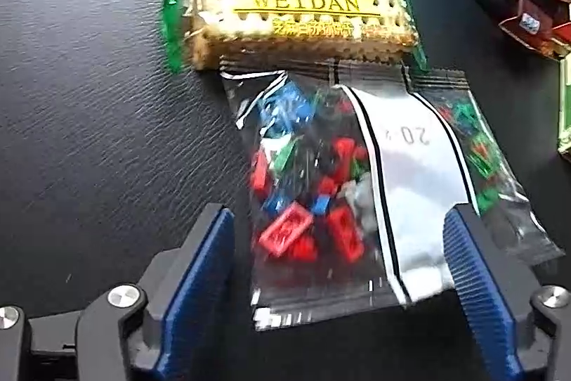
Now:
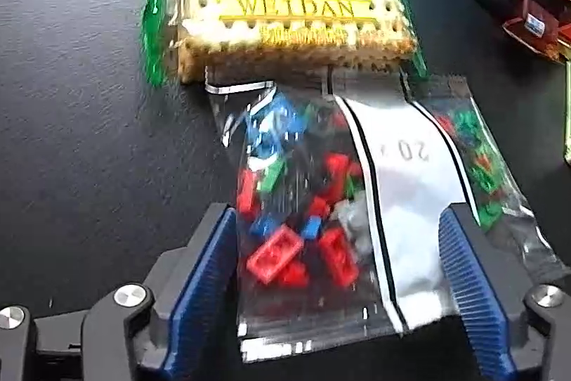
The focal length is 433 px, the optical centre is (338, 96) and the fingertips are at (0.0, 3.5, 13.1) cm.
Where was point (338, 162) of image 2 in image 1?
[345, 145]
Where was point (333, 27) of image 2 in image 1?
[340, 20]
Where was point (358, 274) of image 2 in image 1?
[364, 250]
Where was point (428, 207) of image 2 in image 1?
[429, 189]
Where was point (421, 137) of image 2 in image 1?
[422, 123]
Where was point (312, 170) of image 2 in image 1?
[322, 151]
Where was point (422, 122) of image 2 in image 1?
[423, 111]
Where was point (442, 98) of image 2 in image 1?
[441, 90]
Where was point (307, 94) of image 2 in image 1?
[315, 82]
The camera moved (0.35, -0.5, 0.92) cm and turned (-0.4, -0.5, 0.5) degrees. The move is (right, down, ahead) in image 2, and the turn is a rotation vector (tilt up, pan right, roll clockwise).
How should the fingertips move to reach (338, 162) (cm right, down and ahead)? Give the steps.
Same point in image 1: (345, 145)
Lens distortion: small
Corrected for the turn = (345, 145) rotated by (0.4, 0.5, -0.5) degrees = (349, 142)
Parallax in y = 142 − 162 = -20 px
Pixels from centre = 142 − 96 = 46 px
Depth = (focal length × move down − pixels from centre × move ahead) ÷ parallax = (433 × (-0.5) − 46 × 0.92) ÷ (-20) = (-216.5 − 42.32) ÷ (-20) = -258.82 ÷ (-20) = 12.9 cm
Right of the camera = (x − centre x) × depth ÷ focal length = (338 − 338) × 12.9 ÷ 433 = 0.0 cm
Down from the camera = (y − centre y) × depth ÷ focal length = (162 − 96) × 12.9 ÷ 433 = 2.0 cm
Offset = (right, down, depth) − fingertips = (0.0, 2.0, 12.9) − (0.0, 3.5, 13.1) = (0.0, -1.5, -0.2) cm
If I closed now, would that point be between the fingertips? maybe
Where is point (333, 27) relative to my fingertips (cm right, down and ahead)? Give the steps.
Same point in image 1: (340, 20)
Lens distortion: small
Corrected for the turn = (340, 20) rotated by (0.4, 0.5, -0.5) degrees = (343, 17)
Parallax in x = 343 − 333 = 10 px
Pixels from centre = 343 − 338 = 5 px
Depth = (focal length × move right − pixels from centre × move ahead) ÷ parallax = (433 × 0.35 − 5 × 0.92) ÷ 10 = (151.55 − 4.6) ÷ 10 = 146.95 ÷ 10 = 14.7 cm
Right of the camera = (x − centre x) × depth ÷ focal length = (333 − 338) × 14.7 ÷ 433 = -0.2 cm
Down from the camera = (y − centre y) × depth ÷ focal length = (27 − 96) × 14.7 ÷ 433 = -2.3 cm
Offset = (right, down, depth) − fingertips = (-0.2, -2.3, 14.7) − (0.0, 3.5, 13.1) = (-0.2, -5.8, 1.6) cm
If I closed now, would that point be between the fingertips? no
